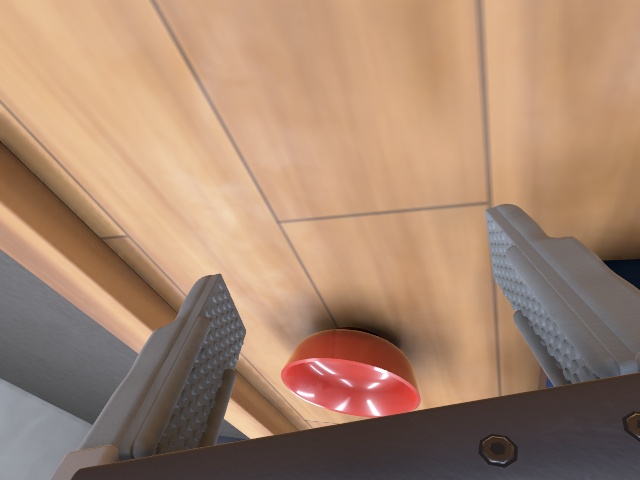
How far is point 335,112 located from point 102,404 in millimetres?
5178

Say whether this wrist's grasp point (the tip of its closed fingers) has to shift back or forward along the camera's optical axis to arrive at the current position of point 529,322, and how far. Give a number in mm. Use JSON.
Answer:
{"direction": "back", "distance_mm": 35}

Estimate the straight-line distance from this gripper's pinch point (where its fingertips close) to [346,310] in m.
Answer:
0.171

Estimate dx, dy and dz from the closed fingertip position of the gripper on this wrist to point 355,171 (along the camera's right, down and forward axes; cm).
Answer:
(0.5, -4.8, 6.0)

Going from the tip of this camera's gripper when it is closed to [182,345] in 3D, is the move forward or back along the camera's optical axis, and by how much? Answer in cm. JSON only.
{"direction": "back", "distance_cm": 3.5}

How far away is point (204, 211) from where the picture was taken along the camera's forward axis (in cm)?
26.1

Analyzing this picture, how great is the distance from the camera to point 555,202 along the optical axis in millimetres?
203

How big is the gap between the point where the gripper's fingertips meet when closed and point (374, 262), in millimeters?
116

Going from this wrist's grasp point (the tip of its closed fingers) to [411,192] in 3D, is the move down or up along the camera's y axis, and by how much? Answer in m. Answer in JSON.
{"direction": "up", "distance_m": 0.037}

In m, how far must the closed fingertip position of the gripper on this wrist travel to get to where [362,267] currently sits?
0.121

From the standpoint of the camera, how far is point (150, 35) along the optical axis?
0.583ft

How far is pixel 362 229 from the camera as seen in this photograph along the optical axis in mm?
245

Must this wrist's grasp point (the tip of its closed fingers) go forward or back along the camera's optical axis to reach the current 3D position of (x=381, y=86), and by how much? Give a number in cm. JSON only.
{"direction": "forward", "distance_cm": 2.2}

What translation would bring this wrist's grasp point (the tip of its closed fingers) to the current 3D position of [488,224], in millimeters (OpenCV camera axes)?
(42, -18, -17)

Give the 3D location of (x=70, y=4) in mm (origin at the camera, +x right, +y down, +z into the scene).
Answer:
(-104, -98, 174)

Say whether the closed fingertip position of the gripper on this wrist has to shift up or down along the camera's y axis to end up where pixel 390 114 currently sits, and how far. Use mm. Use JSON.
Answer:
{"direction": "up", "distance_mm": 68}

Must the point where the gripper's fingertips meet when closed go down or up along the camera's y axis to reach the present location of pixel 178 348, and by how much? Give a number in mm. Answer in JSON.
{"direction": "down", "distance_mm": 17}

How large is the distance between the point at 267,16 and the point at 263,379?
0.391m

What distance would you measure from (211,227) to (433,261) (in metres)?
0.142

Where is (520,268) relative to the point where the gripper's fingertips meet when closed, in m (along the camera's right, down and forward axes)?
(0.038, -0.006, -0.046)
